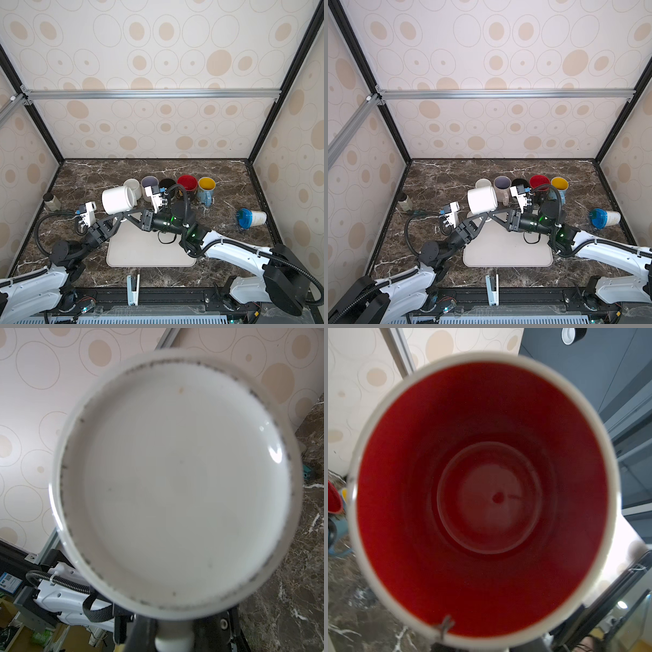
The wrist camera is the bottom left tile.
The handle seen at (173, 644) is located 24mm from the end effector's fingertips.
